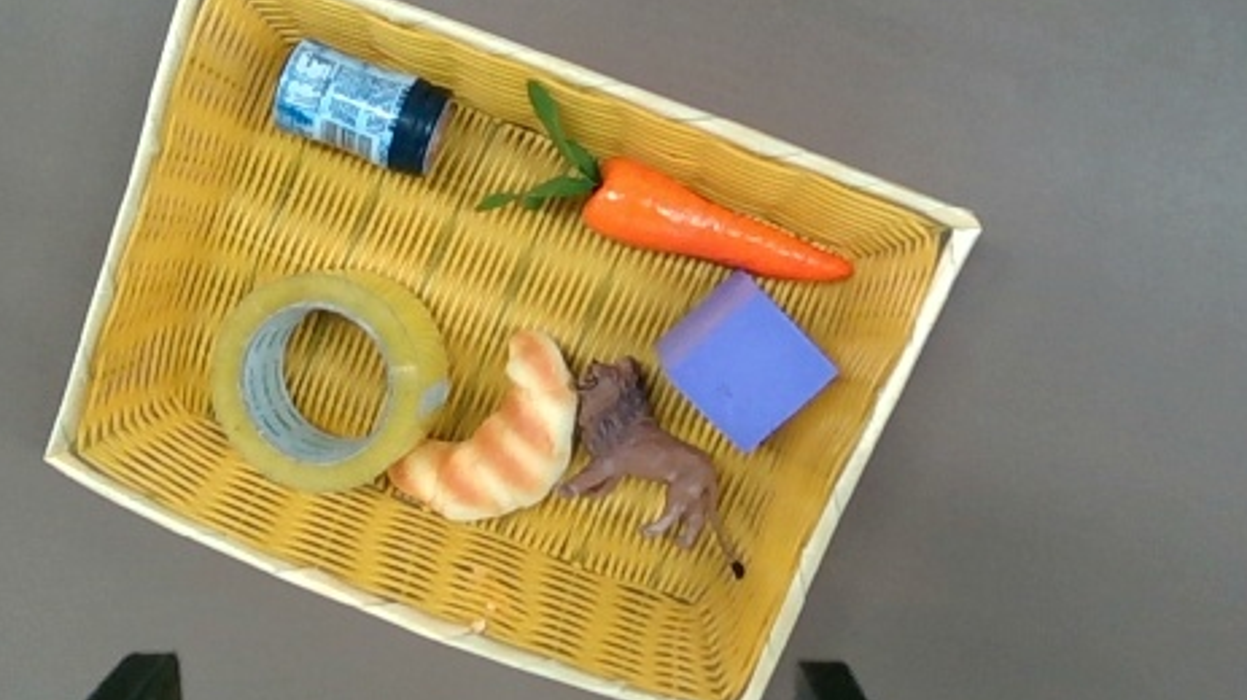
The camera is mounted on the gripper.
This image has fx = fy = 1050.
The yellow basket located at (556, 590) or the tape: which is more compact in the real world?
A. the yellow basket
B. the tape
B. the tape
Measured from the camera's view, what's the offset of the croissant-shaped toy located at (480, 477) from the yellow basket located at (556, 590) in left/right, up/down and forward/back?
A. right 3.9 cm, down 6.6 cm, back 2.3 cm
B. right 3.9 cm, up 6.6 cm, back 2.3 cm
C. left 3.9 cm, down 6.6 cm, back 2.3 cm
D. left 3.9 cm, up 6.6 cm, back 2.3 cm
D. left 3.9 cm, up 6.6 cm, back 2.3 cm
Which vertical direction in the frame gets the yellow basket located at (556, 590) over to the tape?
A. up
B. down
A. up
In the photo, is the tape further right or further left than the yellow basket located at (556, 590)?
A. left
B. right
A. left
